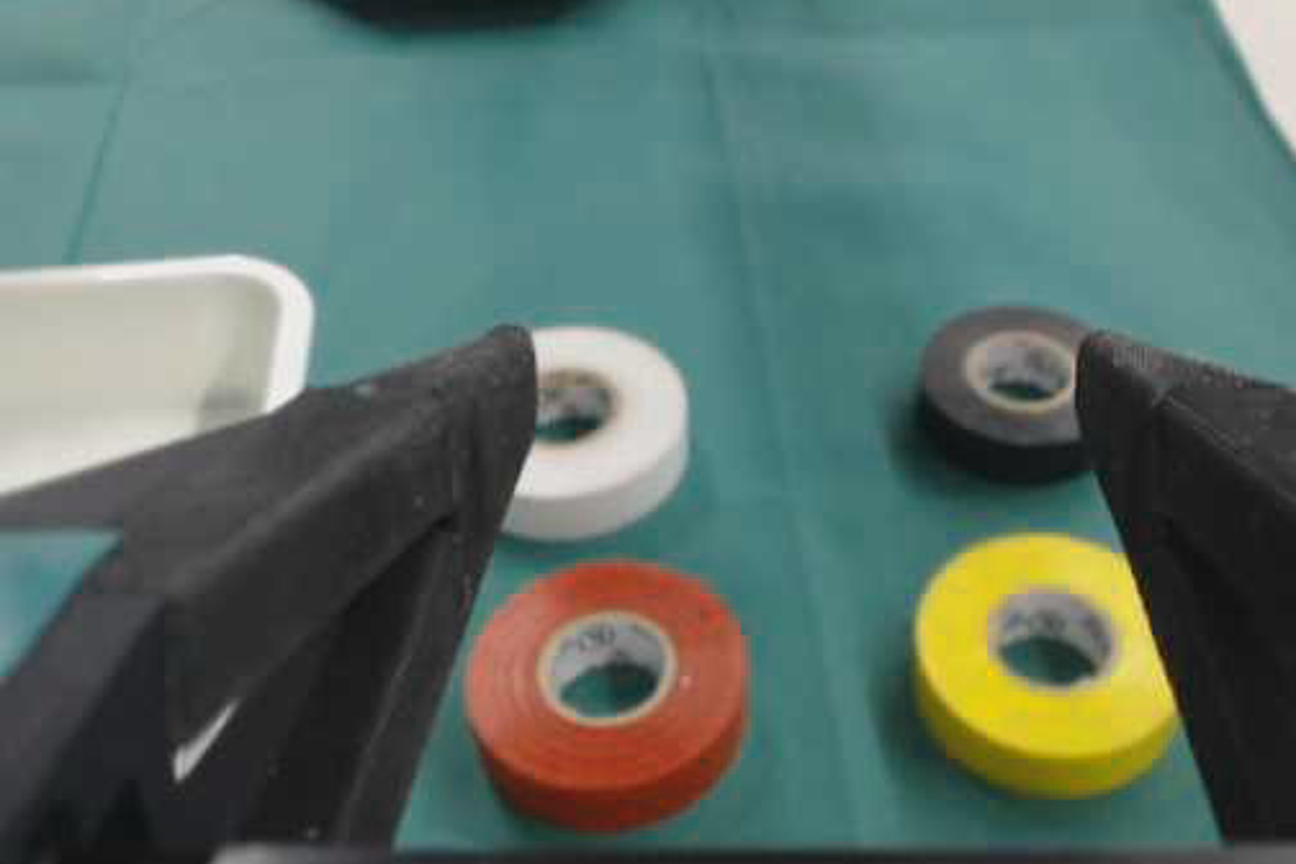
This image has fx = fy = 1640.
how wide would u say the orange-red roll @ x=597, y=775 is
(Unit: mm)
72 millimetres

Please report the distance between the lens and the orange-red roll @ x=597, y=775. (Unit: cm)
40.2 centimetres

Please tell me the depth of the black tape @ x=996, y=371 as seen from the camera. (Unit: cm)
53.9 centimetres

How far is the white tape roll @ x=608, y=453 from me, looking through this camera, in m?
0.488 metres

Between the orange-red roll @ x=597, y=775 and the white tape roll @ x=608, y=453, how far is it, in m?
0.112 metres

